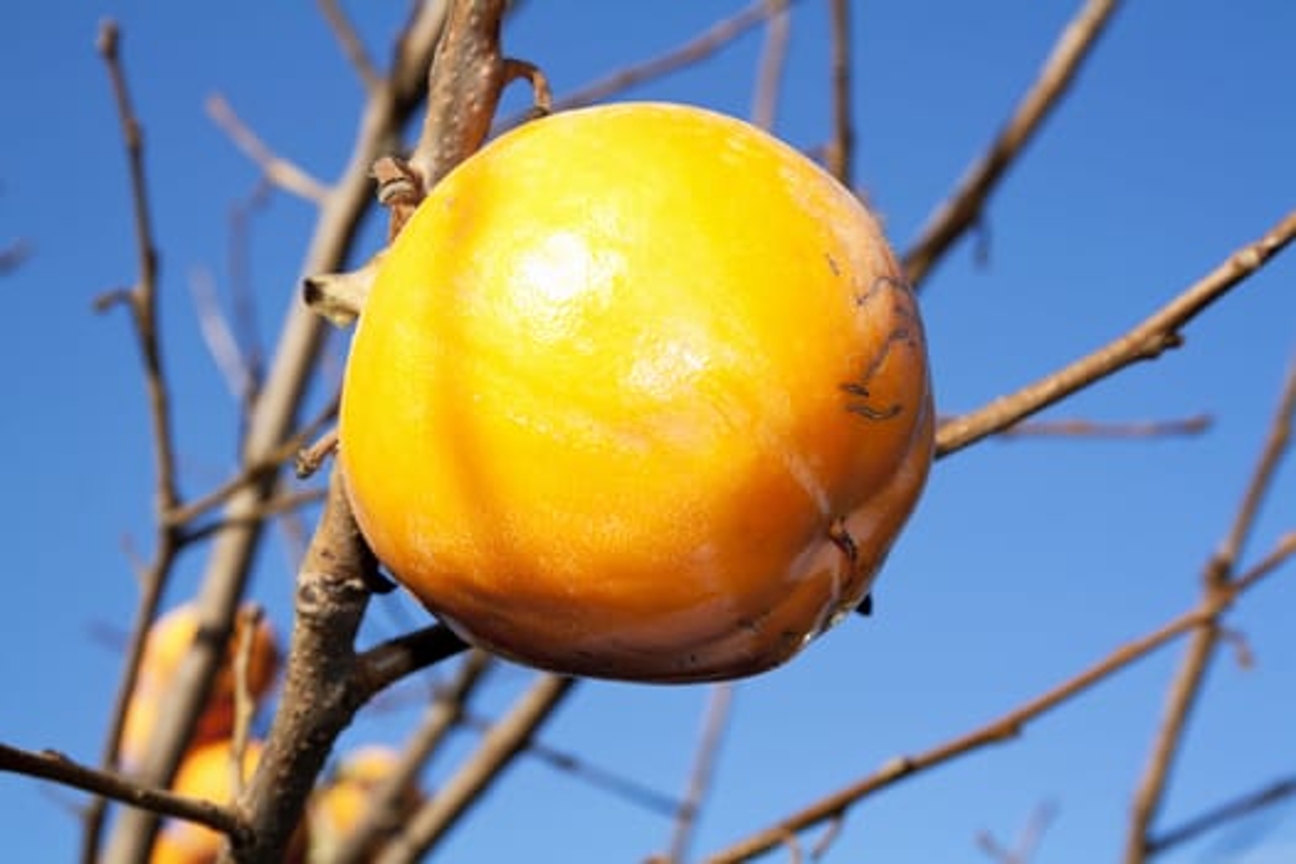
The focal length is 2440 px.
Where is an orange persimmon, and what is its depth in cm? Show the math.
Location: (638, 396)
Endpoints: (341, 440), (924, 356)
Size in the image = sqrt((924 - 341)^2 + (440 - 356)^2) = 589 px
Actual size: about 7.3 cm
Depth = focal length * actual size / size in the image = 2440 * 7.3 / 589 = 30.2 cm
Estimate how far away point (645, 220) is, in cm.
30.0
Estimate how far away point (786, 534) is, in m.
0.30
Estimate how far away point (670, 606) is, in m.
0.30
